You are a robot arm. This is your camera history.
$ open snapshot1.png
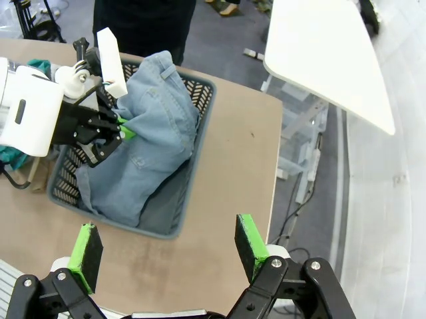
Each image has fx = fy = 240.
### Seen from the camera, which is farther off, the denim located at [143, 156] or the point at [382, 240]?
point at [382, 240]

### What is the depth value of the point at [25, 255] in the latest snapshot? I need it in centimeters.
36.8

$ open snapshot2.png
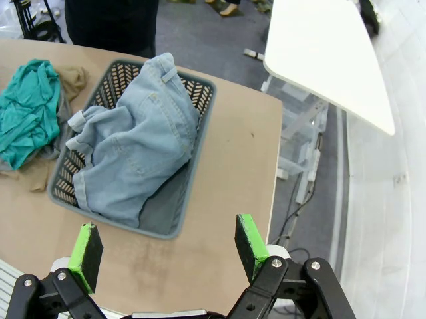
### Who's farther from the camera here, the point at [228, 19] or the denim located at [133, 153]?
point at [228, 19]

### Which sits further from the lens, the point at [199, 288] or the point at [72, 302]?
point at [199, 288]

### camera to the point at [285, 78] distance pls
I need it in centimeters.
69.7

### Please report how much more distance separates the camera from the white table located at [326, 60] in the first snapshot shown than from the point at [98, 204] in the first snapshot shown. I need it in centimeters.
40.0

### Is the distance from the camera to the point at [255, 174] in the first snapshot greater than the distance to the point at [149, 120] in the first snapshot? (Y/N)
Y

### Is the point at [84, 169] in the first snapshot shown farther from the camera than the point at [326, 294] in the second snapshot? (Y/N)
Y

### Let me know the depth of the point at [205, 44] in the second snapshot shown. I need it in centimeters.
185.9

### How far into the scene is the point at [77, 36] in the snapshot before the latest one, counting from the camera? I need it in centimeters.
162.0

